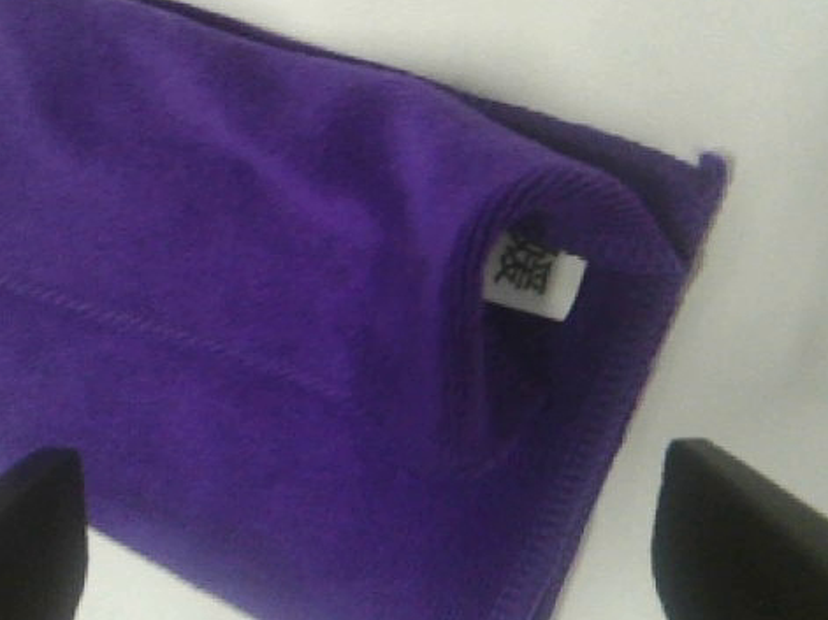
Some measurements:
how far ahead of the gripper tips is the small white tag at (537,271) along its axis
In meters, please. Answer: 0.050
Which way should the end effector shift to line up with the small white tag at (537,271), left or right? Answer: right
